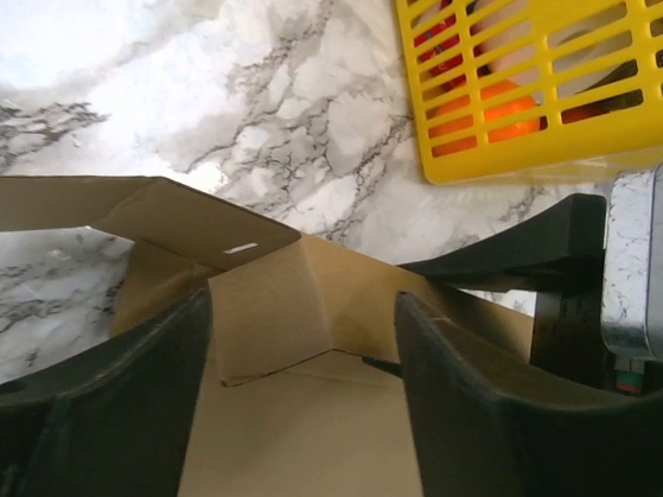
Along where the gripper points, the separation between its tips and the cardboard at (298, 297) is 0.3 inches.
